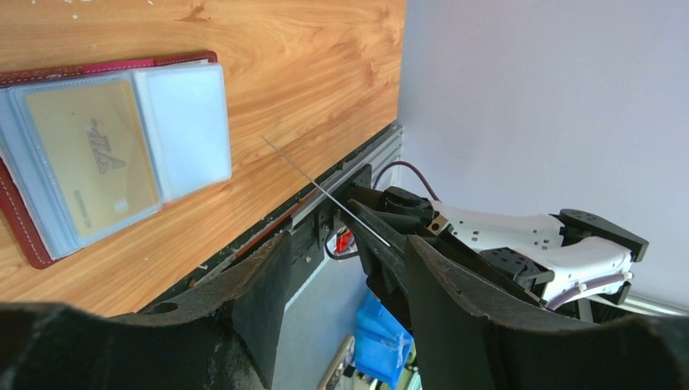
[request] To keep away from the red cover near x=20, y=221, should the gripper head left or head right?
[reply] right
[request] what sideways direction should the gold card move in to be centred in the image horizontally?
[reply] right
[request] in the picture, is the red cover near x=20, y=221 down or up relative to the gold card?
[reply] down
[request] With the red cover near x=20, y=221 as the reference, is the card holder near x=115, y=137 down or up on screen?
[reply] up
